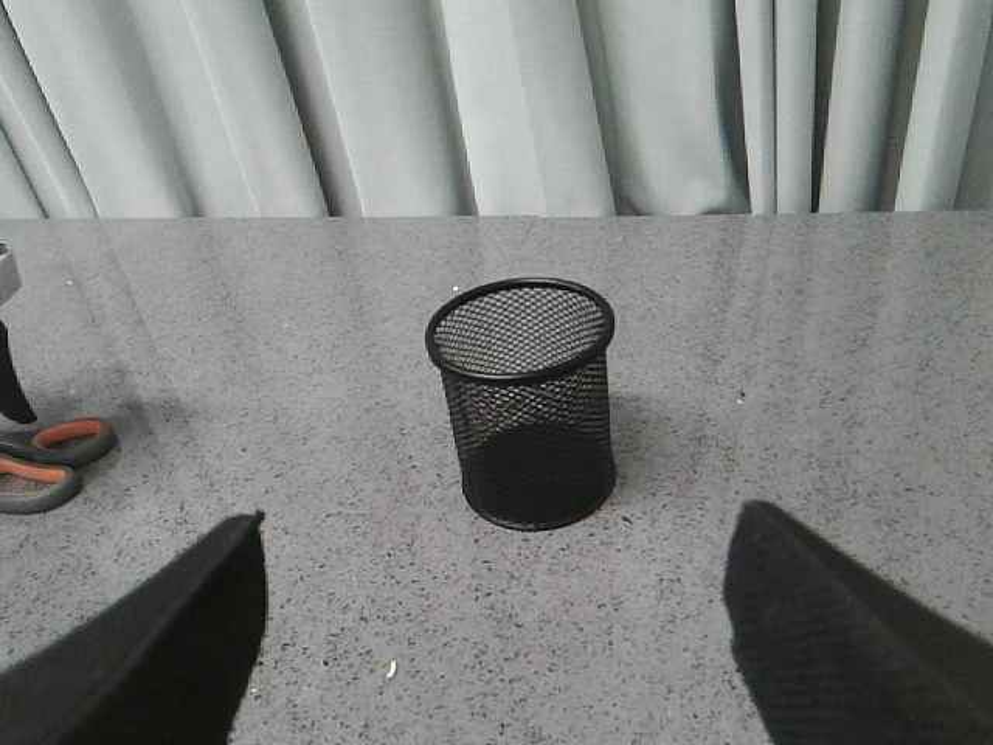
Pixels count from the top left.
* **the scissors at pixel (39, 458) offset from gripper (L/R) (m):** left by 0.27
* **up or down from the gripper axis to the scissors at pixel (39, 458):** down
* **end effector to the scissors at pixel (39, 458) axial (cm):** 30
